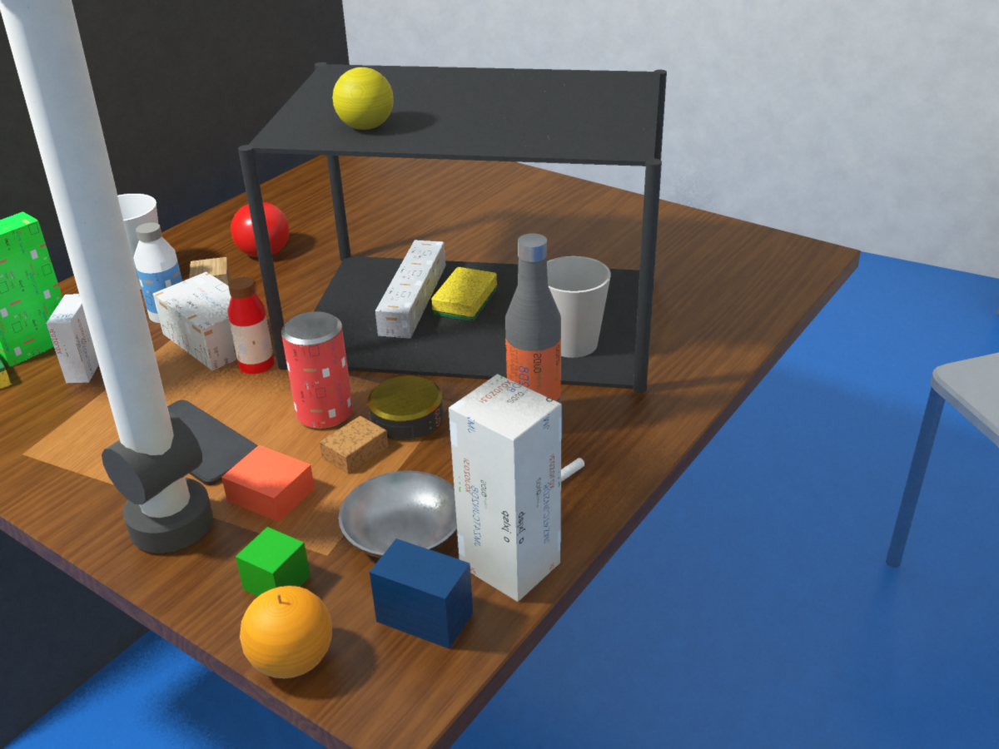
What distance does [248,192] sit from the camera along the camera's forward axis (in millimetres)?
1139

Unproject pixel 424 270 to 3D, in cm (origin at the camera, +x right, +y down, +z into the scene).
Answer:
(-10.1, -14.0, 138.1)

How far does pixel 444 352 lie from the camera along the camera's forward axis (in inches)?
50.67

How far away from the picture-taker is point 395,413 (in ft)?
3.728

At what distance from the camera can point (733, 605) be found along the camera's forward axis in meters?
1.966

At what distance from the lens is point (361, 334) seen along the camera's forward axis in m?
1.328

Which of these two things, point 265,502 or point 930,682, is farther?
point 930,682

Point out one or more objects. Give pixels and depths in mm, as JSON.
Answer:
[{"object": "box", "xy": [507, 483], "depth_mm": 875}]

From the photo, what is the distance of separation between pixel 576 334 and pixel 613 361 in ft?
0.196

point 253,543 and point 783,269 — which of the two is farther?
point 783,269

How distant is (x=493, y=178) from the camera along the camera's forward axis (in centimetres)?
172.8

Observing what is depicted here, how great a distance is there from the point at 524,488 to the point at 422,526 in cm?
18.7

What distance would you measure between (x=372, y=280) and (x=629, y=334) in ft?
1.239

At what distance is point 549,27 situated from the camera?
3.211 m

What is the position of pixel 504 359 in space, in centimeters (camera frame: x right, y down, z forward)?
(0.6, -1.9, 127.1)

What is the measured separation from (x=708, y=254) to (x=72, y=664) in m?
1.310

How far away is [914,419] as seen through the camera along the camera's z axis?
2.424 m

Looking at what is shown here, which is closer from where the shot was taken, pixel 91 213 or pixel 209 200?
pixel 91 213
